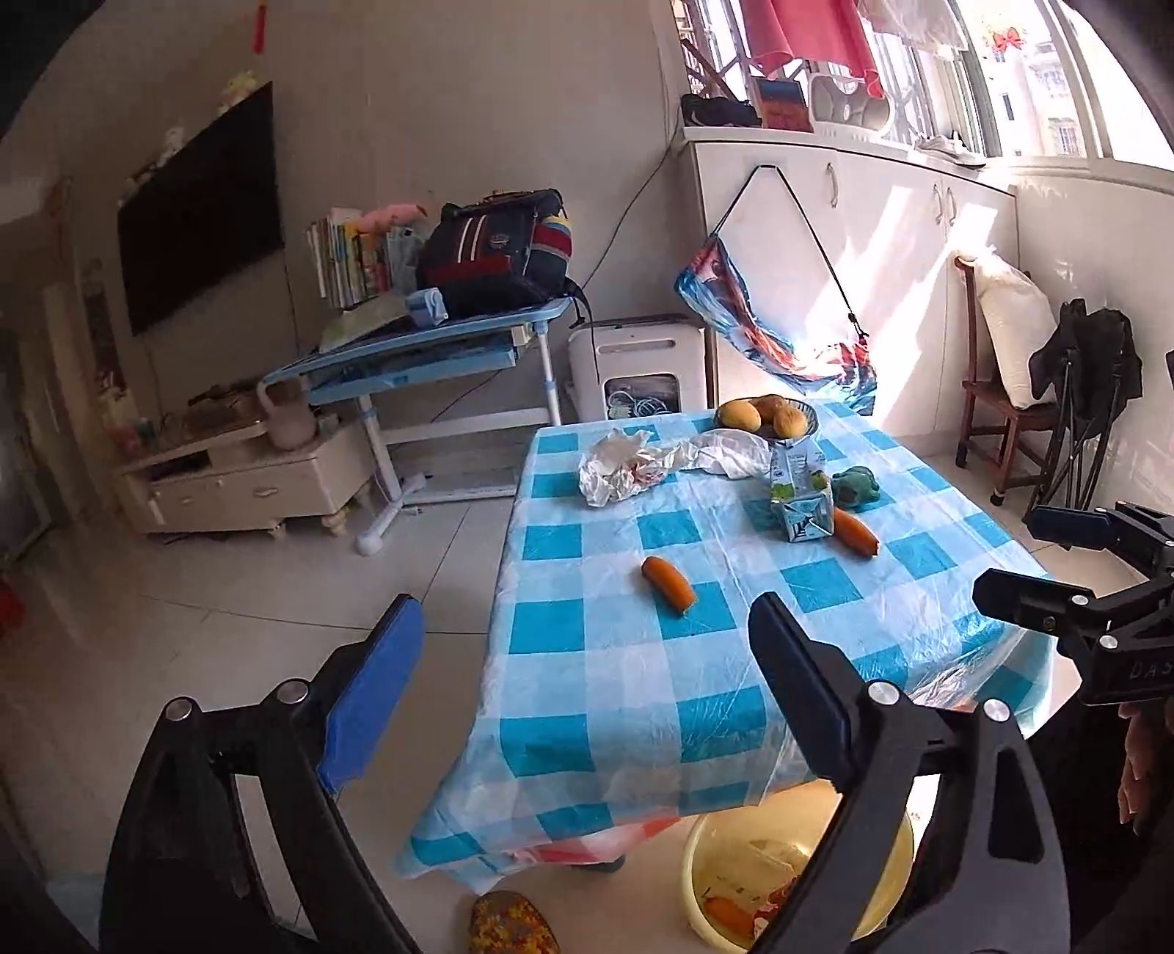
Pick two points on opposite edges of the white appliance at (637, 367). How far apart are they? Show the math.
Real size: about 34.9 cm
Opposite edges: (571, 374), (704, 361)
Size in the image = sqrt((704 - 571)^2 + (374 - 361)^2) = 134 px
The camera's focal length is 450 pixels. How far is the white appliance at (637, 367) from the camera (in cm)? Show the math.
Depth = focal length * real size / size in the image = 450 * 34.9 / 134 = 117.2 cm
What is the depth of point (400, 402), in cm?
146.4
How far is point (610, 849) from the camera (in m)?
0.324
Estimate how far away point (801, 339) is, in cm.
106.8
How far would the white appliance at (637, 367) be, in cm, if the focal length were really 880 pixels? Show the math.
Depth = focal length * real size / size in the image = 880 * 34.9 / 134 = 229.2 cm
